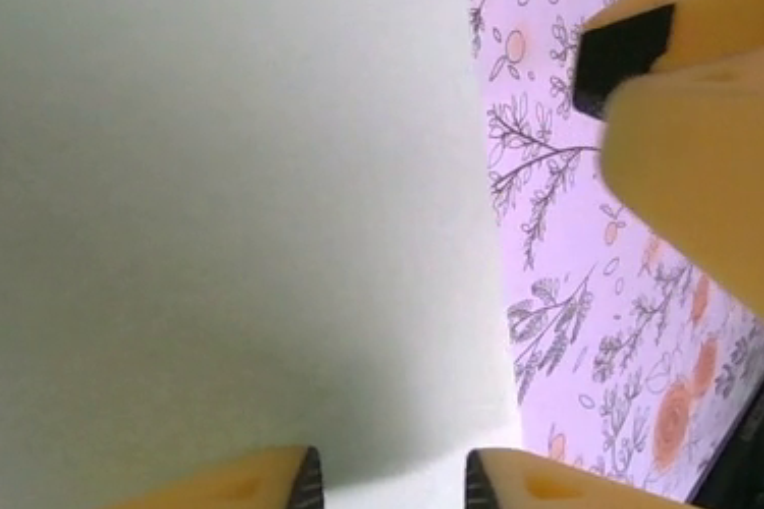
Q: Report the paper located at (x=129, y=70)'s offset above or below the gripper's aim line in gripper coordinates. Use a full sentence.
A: For the arm to point straight at the paper located at (x=129, y=70), its up/down shift in the tool frame is 44 millimeters up.
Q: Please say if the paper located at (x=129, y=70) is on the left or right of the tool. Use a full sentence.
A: For alignment with the paper located at (x=129, y=70), the direction of travel is left.
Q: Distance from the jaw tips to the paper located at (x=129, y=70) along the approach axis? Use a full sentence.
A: To be level with the paper located at (x=129, y=70), the gripper must still advance 21 millimeters.
